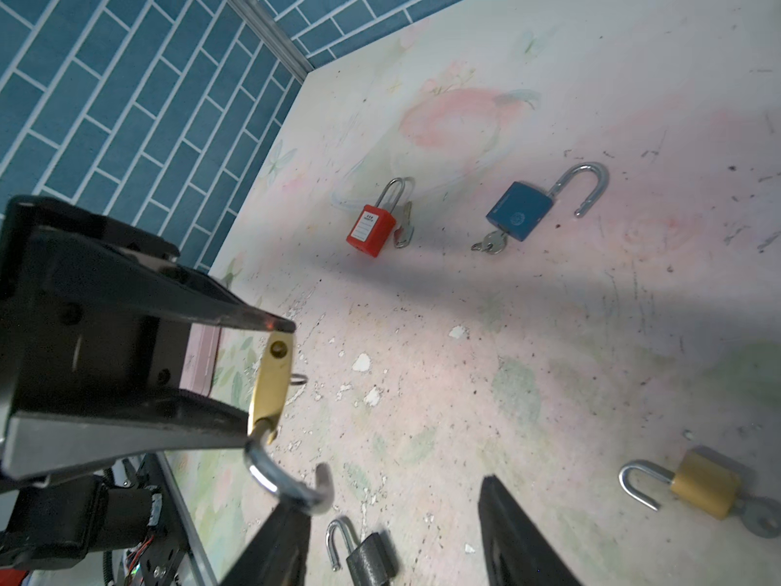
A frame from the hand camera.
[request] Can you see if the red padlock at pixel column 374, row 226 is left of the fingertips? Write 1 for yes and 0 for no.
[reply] 1
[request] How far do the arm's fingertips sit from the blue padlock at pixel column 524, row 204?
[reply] Approx. 9.0 in
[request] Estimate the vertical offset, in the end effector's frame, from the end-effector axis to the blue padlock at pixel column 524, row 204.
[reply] Up by 1.5 in
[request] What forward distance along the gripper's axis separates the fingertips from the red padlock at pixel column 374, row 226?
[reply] Approx. 11.3 in
